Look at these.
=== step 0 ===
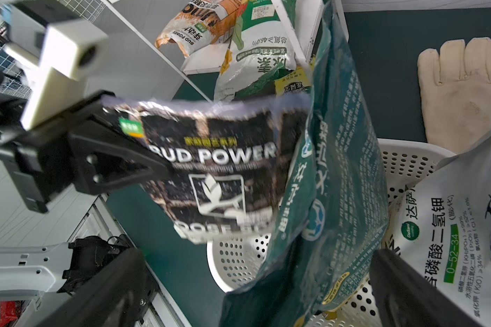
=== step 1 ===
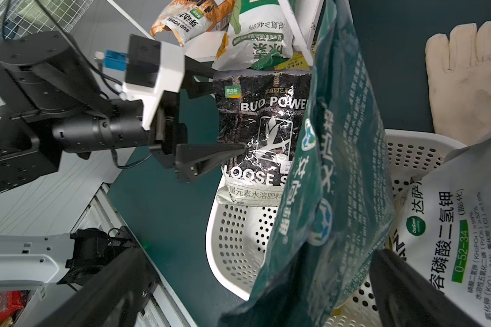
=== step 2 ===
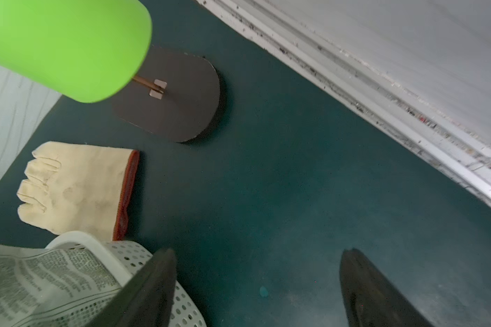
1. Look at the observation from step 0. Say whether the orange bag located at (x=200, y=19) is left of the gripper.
yes
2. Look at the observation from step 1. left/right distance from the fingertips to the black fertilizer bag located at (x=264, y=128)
right by 1.3cm
